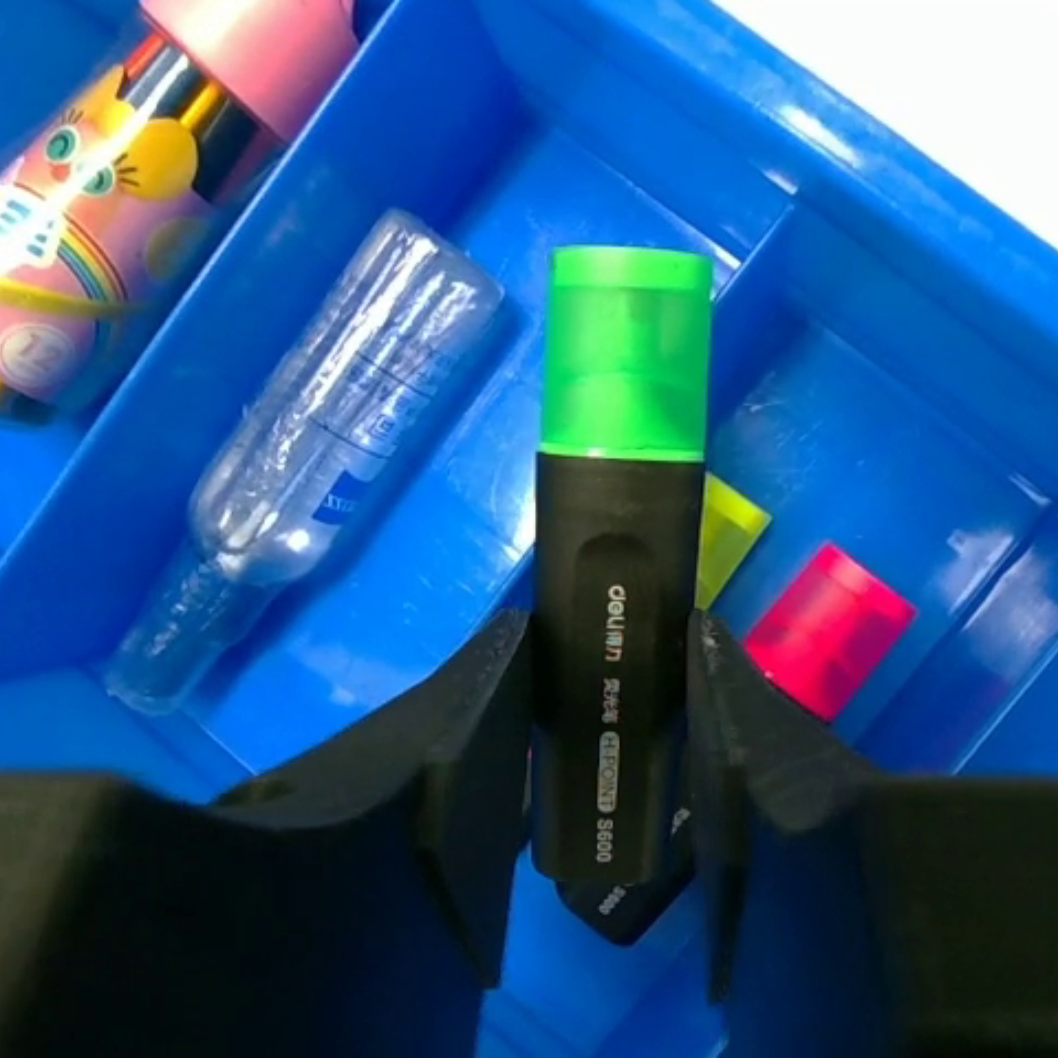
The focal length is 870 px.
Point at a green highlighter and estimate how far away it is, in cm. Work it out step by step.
Location: (620, 574)
Edge pixels: (537, 589), (693, 595)
Span in the image = sqrt((693 - 537)^2 + (595 - 589)^2) = 156 px
Actual span ≈ 2.5 cm
Depth = focal length * actual span / span in the image = 870 * 2.5 / 156 = 13.9 cm
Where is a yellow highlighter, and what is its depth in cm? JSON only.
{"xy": [726, 541], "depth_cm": 19.0}
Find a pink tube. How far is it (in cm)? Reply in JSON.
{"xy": [133, 179], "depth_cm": 18.5}
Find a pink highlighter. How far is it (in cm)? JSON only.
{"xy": [829, 629], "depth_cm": 19.0}
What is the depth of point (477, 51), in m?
0.180
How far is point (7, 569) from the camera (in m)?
0.171
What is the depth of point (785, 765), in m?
0.082
